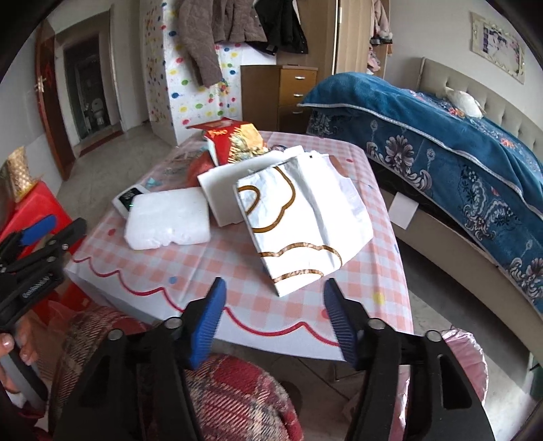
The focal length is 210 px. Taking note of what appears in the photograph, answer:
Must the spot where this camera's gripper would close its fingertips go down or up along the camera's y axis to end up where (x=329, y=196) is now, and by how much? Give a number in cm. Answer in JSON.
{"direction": "up", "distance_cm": 7.1}

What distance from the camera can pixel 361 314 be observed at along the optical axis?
0.080 meters

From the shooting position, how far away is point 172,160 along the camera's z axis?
0.376 meters

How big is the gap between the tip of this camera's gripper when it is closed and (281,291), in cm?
6.1

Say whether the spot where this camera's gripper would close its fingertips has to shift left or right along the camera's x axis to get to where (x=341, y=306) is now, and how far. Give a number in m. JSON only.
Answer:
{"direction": "right", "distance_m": 0.029}

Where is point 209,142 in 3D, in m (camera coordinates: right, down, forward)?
(-0.086, -0.116, 0.251)

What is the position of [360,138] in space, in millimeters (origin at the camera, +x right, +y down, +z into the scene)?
(255, -274, 542)

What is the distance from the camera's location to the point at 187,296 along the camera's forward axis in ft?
0.597

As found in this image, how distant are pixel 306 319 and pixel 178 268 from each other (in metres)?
0.139

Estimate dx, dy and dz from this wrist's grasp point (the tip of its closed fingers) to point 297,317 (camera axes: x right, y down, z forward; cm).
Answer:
(1.9, 3.9, 4.3)

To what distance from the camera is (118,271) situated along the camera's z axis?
0.632 ft

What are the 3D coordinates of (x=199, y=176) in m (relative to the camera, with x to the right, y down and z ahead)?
(-0.088, -0.064, 0.231)

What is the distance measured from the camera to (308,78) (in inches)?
48.27

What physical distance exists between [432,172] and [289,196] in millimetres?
476

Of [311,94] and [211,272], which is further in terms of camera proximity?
[311,94]

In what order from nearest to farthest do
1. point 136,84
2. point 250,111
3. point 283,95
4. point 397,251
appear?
point 397,251, point 283,95, point 250,111, point 136,84

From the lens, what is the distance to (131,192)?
0.273 meters

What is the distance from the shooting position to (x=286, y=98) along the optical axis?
124.8 centimetres

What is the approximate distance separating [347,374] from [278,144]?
613 millimetres

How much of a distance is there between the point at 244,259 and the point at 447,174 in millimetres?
530

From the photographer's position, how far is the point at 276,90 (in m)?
1.189

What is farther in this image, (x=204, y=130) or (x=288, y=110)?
(x=288, y=110)

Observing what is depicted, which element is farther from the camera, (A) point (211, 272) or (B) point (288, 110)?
(B) point (288, 110)

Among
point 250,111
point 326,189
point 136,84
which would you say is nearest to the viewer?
point 326,189

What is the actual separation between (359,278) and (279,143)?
34.7cm

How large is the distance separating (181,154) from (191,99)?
3.839 feet

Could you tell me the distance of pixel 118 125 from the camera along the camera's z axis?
2.509 m
